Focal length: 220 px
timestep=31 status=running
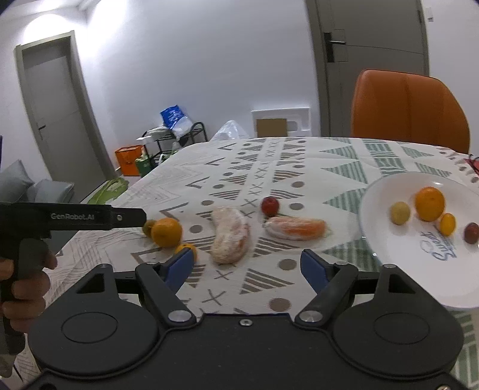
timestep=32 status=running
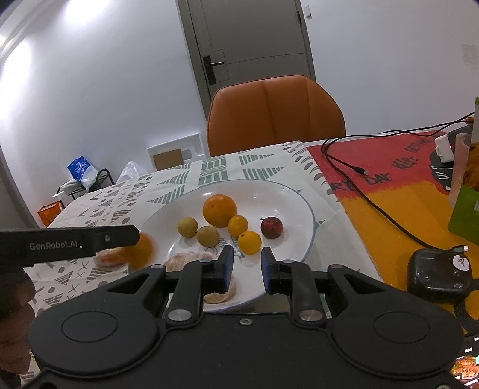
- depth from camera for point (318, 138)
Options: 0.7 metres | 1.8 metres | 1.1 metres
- 0.7 metres
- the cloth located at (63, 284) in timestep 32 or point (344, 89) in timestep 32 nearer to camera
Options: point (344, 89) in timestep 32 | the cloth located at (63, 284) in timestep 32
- the cloth located at (63, 284) in timestep 32
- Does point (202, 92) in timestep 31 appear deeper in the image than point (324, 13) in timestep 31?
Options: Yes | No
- Yes
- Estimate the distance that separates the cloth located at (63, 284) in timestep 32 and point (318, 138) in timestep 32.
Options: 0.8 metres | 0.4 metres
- 0.8 metres
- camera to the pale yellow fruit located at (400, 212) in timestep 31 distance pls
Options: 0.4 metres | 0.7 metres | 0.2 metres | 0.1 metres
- 0.2 metres
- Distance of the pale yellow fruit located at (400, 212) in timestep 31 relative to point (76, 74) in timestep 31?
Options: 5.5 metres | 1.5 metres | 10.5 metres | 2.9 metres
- 2.9 metres
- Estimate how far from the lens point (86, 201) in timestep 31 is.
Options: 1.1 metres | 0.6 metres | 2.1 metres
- 2.1 metres
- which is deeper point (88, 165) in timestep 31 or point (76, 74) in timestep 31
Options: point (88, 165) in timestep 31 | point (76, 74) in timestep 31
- point (88, 165) in timestep 31
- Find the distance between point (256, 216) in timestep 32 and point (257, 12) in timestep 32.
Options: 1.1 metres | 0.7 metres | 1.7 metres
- 1.7 metres
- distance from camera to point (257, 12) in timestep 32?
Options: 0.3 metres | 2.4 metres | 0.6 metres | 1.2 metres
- 1.2 metres
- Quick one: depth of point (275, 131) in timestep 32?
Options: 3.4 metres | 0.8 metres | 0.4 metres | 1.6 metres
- 0.8 metres
